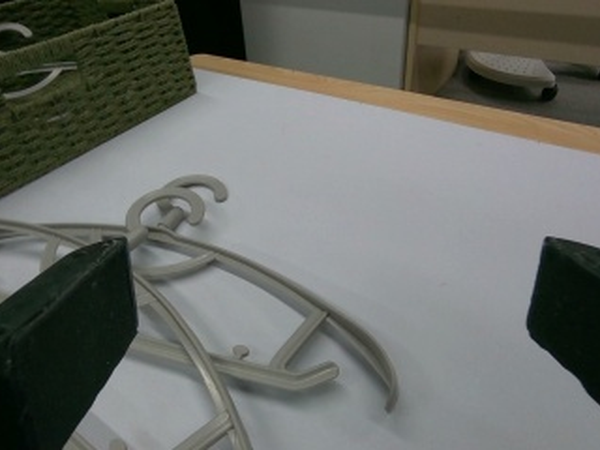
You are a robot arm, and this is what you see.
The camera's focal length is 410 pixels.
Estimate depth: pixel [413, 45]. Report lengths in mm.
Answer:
roughly 1452 mm
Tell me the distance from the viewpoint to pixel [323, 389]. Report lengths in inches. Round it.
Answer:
roughly 9 in
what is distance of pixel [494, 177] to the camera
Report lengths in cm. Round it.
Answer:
roughly 37 cm
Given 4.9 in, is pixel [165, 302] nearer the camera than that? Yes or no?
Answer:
no
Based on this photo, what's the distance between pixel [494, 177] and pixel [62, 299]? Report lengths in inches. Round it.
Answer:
roughly 15 in
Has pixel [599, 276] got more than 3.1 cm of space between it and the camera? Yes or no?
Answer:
yes
